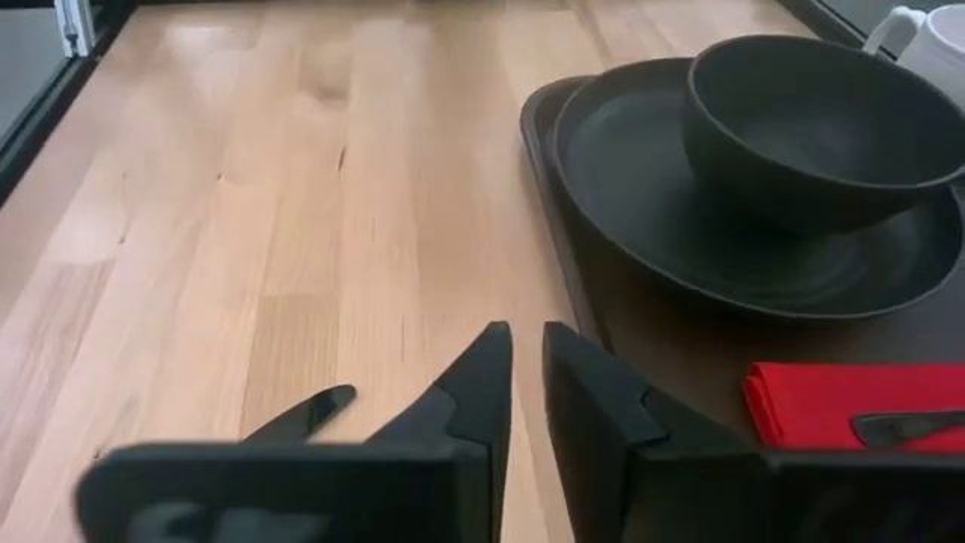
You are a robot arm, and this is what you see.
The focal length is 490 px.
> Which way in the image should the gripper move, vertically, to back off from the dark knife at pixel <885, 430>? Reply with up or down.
up
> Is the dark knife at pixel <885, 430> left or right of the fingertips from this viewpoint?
right
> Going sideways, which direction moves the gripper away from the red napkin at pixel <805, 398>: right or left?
left
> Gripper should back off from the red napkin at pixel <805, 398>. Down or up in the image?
up
